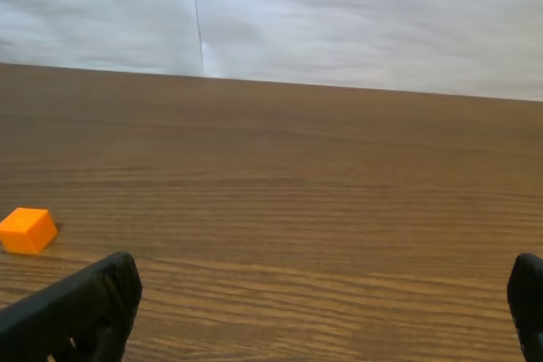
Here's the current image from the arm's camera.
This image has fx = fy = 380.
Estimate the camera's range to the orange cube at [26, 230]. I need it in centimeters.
29.9cm.

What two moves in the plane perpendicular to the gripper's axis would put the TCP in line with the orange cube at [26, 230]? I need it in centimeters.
24.0cm to the left, 11.9cm down.

